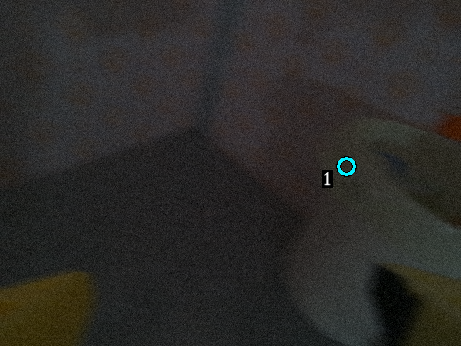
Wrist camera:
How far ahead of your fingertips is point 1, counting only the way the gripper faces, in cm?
approximately 27.2cm
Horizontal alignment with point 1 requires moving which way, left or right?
right
